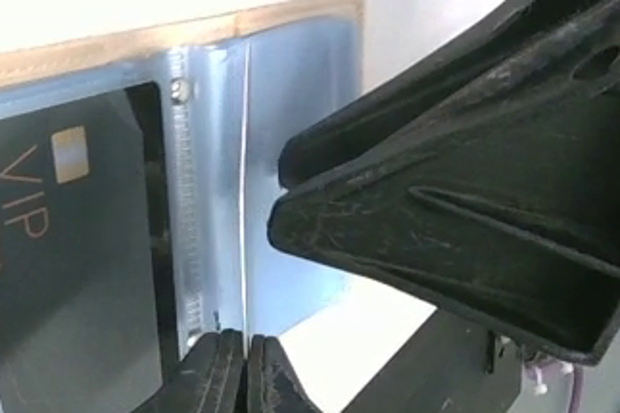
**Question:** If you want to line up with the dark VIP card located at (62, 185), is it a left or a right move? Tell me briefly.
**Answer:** Left for the dark VIP card.

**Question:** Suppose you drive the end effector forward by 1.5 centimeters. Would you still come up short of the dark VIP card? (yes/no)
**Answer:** Yes.

